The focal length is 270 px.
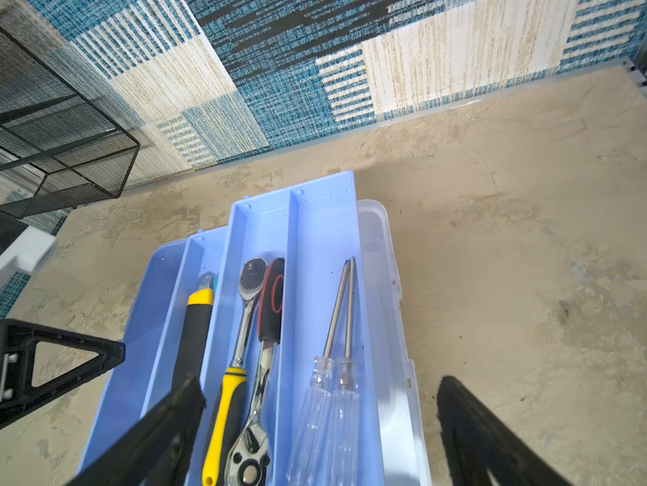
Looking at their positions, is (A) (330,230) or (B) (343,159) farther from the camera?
(B) (343,159)

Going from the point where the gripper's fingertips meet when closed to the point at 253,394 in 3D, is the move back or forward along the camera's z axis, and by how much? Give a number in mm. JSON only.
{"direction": "forward", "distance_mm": 92}

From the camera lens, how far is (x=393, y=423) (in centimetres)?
25.1

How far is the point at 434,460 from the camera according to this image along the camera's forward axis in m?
0.233

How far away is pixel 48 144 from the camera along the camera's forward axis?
0.580 metres

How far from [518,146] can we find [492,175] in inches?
2.03

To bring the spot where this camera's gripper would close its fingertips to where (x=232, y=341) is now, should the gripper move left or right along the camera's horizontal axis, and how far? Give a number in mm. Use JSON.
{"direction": "left", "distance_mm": 70}

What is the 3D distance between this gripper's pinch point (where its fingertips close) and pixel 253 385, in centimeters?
12.4

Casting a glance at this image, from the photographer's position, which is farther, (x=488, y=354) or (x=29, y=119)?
(x=29, y=119)

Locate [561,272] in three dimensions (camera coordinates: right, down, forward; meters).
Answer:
(0.226, 0.026, 0.263)

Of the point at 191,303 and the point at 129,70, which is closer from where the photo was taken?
the point at 191,303

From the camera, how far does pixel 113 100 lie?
1.619 ft

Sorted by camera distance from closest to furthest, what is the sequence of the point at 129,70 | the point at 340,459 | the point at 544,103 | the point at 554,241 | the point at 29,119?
the point at 340,459 < the point at 554,241 < the point at 544,103 < the point at 129,70 < the point at 29,119

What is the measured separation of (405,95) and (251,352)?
42.4 centimetres

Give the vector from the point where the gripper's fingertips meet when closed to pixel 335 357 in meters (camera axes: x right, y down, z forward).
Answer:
(0.011, 0.023, 0.093)

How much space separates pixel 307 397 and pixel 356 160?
335mm

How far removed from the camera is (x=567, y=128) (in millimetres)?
330

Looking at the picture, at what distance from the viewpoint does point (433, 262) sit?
31.0 centimetres

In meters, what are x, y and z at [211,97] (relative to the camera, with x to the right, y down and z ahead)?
(-0.197, -0.239, 0.474)

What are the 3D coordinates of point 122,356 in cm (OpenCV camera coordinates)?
(-17.6, 9.3, 23.7)

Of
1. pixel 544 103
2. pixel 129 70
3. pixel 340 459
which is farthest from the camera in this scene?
pixel 129 70

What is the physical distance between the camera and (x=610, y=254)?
0.257 metres

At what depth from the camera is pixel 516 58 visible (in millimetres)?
382

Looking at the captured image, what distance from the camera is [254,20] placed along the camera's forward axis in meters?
0.375

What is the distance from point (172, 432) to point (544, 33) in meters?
0.529

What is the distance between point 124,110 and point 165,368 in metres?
0.487

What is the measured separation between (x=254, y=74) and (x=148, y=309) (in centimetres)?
36.4
